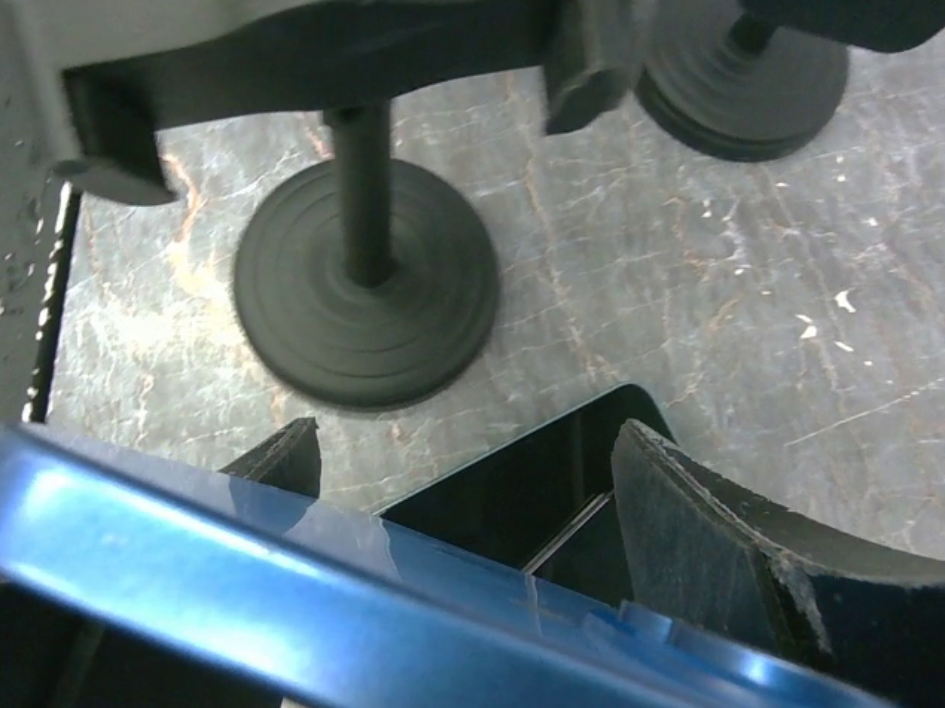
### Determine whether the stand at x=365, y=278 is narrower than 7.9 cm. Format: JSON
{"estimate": false}

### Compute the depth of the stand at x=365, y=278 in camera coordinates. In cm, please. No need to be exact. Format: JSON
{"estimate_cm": 26}

